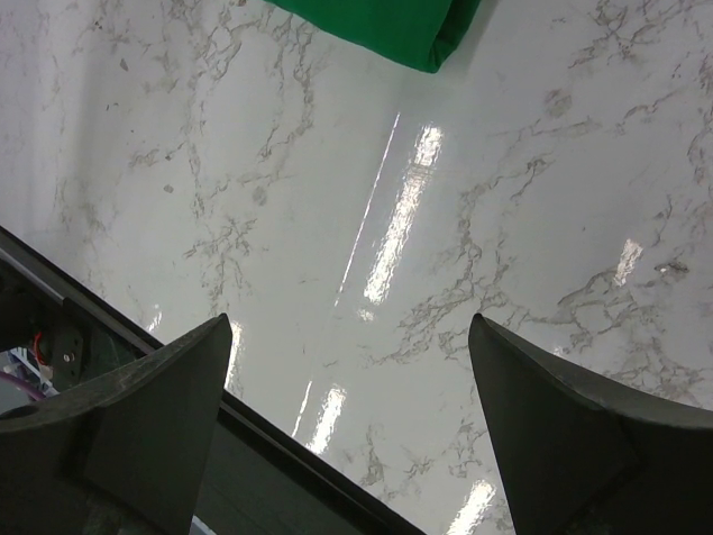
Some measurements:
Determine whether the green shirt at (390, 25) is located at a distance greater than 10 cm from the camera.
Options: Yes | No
Yes
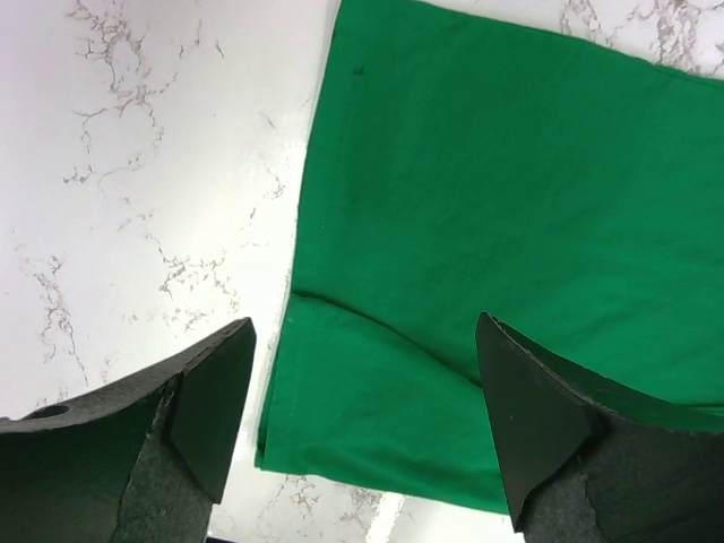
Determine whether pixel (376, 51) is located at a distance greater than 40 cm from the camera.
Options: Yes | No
No
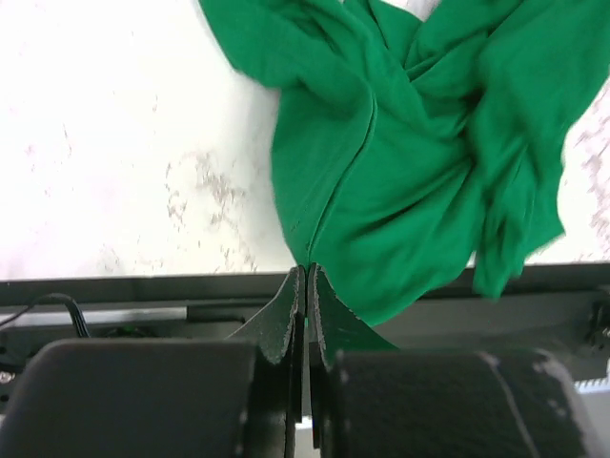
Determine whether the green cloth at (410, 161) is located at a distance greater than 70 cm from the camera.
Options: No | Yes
No
